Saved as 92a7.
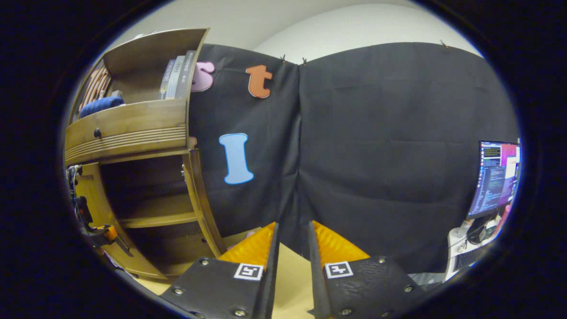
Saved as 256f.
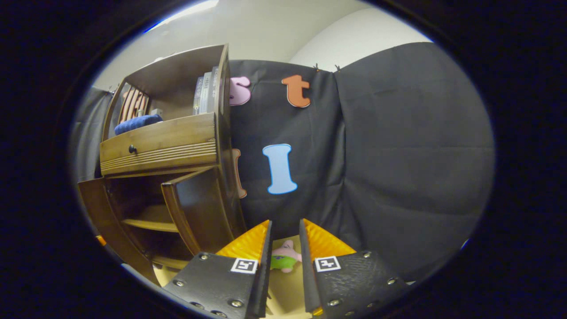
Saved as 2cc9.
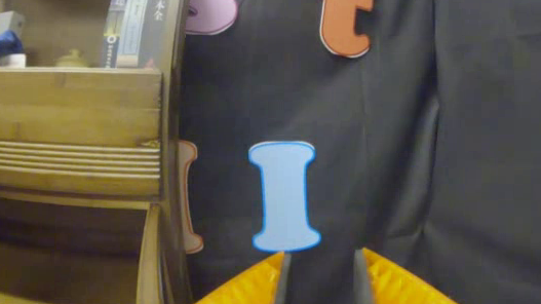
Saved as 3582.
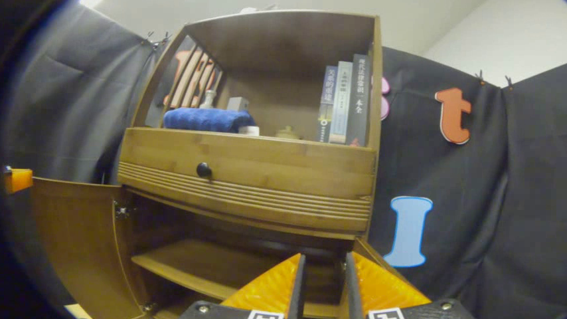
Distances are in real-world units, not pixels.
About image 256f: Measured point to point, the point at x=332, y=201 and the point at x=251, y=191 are 0.51 m apart.
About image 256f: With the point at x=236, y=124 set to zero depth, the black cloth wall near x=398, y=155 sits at -0.19 m.
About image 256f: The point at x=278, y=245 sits 0.75 m from the camera.
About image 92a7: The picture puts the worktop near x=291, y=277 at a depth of 0.46 m.
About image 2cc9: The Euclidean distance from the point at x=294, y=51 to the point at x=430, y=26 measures 0.45 m.
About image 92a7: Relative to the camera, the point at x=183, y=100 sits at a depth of 0.31 m.
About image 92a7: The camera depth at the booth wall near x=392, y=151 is 0.57 m.
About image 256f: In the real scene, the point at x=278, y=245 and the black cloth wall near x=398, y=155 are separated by 0.88 m, point to point.
